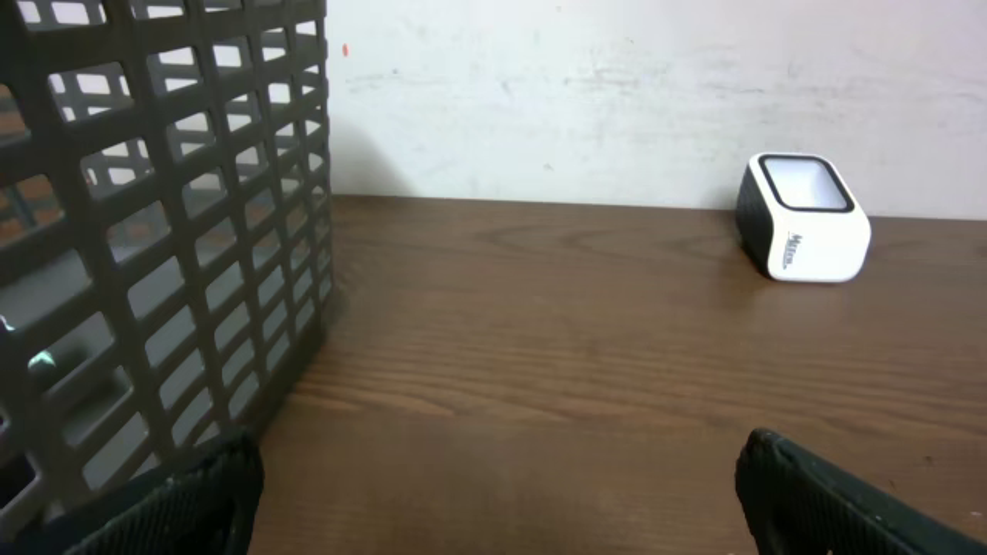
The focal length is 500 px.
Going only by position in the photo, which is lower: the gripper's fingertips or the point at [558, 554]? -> the point at [558, 554]
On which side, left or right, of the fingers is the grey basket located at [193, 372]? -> left
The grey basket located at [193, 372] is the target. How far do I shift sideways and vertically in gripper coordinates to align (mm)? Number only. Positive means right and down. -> -138, 66
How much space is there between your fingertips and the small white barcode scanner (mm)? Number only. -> 442
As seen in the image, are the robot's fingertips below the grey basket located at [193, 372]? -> yes
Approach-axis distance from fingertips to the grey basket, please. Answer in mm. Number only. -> 114
